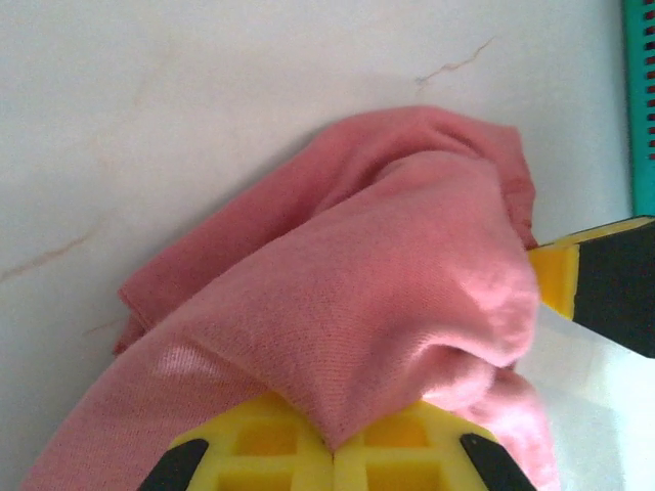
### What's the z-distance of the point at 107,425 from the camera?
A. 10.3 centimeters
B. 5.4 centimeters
A

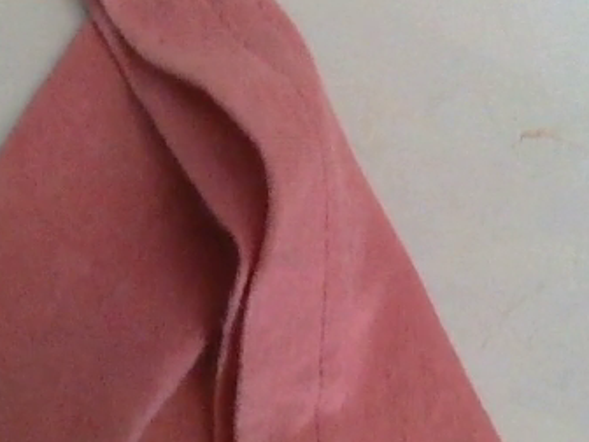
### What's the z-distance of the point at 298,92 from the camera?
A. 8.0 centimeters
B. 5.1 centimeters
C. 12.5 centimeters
C

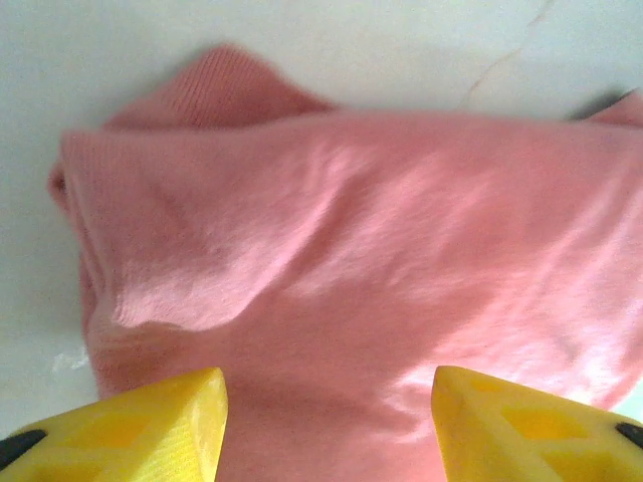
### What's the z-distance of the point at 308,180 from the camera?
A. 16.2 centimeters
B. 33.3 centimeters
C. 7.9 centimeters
C

